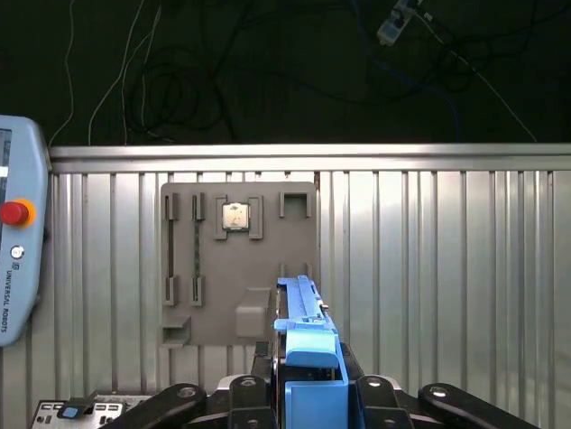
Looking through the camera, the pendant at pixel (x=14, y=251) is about 449 mm away.
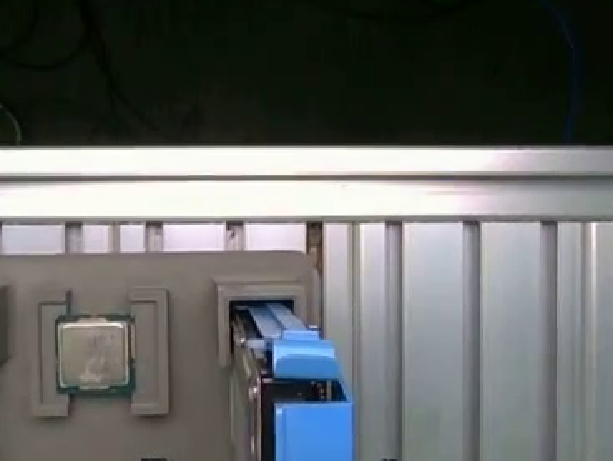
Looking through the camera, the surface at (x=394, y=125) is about 1192 mm away.
